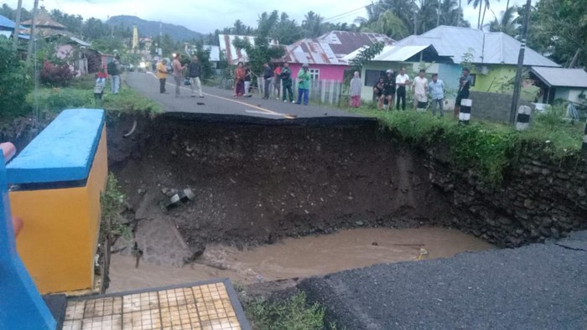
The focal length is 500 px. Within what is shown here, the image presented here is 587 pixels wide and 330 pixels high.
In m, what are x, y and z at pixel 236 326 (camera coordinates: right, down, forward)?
(-0.34, 0.97, 3.03)

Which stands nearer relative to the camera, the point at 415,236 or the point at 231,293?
the point at 231,293

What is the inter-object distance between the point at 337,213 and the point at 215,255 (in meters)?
3.47

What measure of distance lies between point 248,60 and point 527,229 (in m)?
17.7

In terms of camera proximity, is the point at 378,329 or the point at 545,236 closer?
the point at 378,329

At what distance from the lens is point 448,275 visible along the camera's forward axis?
18.0 ft

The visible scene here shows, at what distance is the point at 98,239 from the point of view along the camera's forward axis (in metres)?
4.24

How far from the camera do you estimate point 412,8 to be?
39500 mm

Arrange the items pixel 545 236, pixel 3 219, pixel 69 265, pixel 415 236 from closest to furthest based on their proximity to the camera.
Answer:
pixel 3 219 → pixel 69 265 → pixel 545 236 → pixel 415 236

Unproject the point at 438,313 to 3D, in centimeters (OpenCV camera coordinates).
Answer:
(134, 137, 463)

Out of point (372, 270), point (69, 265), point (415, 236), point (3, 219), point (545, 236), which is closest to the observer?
point (3, 219)

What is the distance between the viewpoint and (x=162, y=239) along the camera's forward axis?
11.1 meters

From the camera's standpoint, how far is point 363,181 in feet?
43.8

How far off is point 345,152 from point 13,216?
10.7 m

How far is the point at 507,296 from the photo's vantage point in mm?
5098

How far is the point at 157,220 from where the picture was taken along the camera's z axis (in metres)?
11.4

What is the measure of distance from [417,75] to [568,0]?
4.57 meters

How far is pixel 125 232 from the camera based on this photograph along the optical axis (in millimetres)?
6754

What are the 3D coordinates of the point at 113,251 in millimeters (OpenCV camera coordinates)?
(-3713, 1791, 10398)

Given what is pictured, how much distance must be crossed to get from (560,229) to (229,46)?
88.5ft

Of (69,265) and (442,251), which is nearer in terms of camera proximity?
(69,265)

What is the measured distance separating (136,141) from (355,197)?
572cm

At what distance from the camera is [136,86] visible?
21.5 m
